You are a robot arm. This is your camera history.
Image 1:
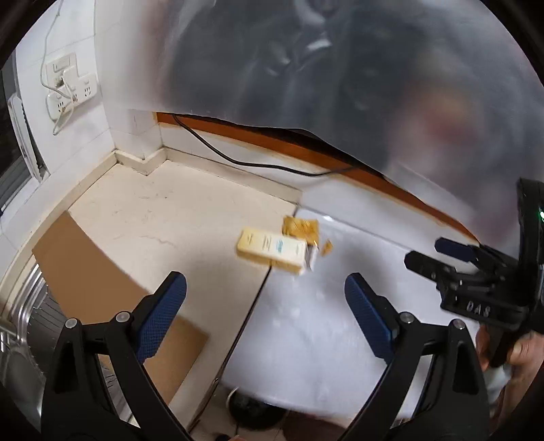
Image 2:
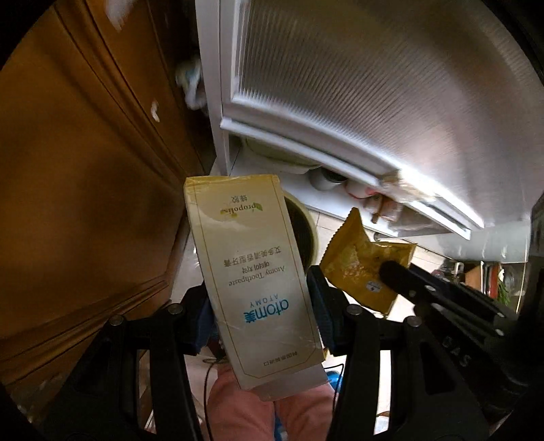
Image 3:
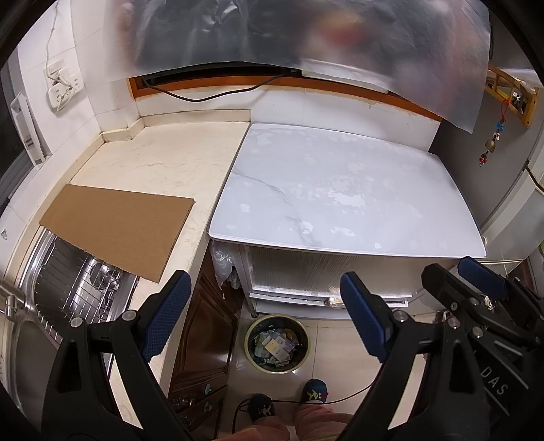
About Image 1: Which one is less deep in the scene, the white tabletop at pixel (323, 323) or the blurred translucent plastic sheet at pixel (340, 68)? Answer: blurred translucent plastic sheet
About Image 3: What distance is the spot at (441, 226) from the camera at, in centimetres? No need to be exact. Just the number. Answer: 35
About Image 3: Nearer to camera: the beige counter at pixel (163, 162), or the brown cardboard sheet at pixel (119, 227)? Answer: brown cardboard sheet
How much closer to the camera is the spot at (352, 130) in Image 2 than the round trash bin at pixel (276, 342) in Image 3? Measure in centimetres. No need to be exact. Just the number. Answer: 58
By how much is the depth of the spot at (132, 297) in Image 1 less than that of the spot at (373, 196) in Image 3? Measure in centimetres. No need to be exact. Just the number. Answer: 10
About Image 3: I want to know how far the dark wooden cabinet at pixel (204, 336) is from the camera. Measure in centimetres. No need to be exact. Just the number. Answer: 42
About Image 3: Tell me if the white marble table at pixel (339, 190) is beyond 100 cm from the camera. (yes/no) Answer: No
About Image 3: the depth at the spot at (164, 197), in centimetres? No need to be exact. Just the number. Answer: 38
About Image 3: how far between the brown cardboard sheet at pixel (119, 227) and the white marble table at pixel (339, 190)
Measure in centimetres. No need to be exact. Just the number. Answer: 44
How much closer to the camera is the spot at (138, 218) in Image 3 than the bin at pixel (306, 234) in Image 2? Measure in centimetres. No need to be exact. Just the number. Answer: 11
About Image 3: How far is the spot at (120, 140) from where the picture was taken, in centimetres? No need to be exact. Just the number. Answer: 57
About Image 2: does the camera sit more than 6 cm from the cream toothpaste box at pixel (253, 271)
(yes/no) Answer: Yes
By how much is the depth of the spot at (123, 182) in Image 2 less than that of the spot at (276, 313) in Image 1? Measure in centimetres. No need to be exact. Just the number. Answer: 15
